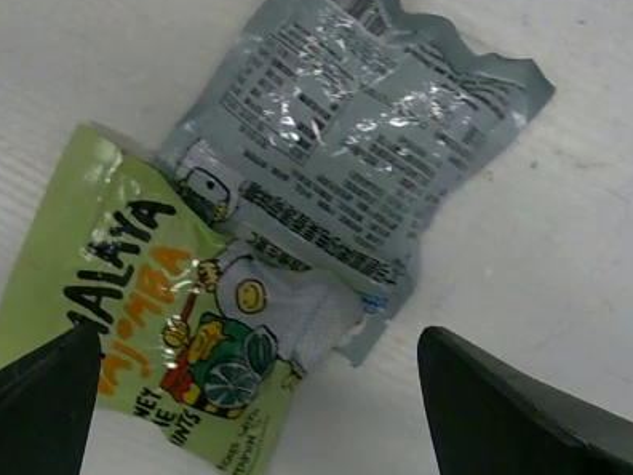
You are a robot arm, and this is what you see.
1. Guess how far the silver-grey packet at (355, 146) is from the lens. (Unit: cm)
18.1
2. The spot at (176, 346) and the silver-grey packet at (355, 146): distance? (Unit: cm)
8.0
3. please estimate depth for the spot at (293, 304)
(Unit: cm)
19.2
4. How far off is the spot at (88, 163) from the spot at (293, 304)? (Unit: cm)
7.5
